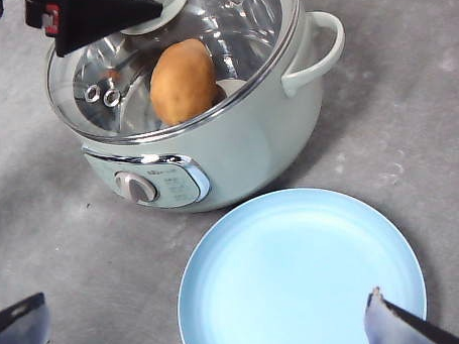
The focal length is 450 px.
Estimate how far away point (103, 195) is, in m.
0.53
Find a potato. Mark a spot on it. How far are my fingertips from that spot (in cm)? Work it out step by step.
Where the fingertips would meet: at (208, 305), depth ≈ 13.4 cm
Potato: at (184, 81), depth ≈ 42.5 cm
Forward = object depth − fingertip depth = 42.5 − 13.4 = 29.1 cm
Right of the fingertips ≈ -2.3 cm
Down from the fingertips ≈ -15.3 cm
Distance = √(forward² + right² + down²) = √(29.1² + (-2.3)² + (-15.3)²) = 33.0 cm
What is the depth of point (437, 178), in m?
0.41
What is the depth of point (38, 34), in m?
0.74
